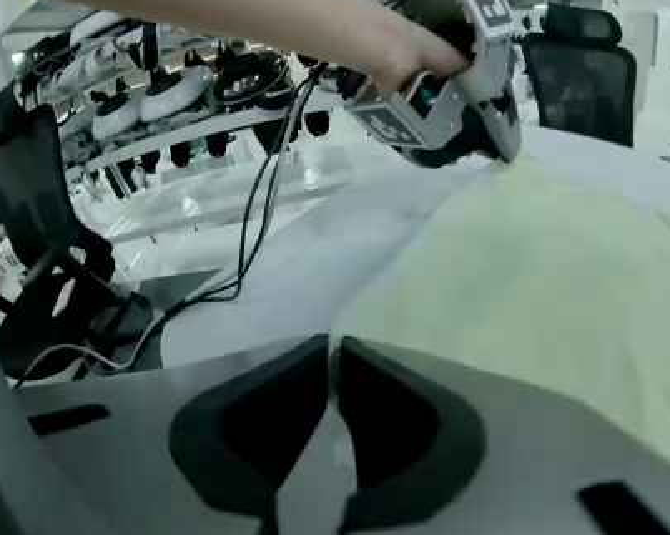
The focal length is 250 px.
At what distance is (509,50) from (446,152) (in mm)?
108

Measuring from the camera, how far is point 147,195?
142.2 cm

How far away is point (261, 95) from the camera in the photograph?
73.0cm

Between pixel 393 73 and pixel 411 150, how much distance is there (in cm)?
8.4

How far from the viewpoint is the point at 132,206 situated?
1.332 m

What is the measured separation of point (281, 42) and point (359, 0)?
0.201 feet

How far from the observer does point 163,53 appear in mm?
859

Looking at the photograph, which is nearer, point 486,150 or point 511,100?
point 511,100

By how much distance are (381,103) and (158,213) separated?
142.7 cm

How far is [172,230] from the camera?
1.083 metres

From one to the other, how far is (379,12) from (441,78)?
2.52 inches

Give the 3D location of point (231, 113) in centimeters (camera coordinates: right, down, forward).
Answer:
(-40.9, -58.7, 81.7)

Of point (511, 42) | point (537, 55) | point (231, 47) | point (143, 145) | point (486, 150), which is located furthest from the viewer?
point (231, 47)

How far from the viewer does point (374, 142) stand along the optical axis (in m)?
1.340

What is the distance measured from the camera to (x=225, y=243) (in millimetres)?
1679

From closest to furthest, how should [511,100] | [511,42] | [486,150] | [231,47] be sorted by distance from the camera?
[511,42] → [511,100] → [486,150] → [231,47]

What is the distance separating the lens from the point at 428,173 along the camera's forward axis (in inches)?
11.31

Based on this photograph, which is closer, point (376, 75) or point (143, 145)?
point (376, 75)

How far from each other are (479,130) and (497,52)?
0.078 metres

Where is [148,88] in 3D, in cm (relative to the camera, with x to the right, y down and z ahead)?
(-78.5, -70.4, 72.5)

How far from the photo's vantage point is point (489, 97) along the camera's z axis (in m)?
0.133

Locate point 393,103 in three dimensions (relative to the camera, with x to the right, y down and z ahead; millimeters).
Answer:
(36, -98, 130)

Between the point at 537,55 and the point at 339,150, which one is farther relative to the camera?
the point at 339,150
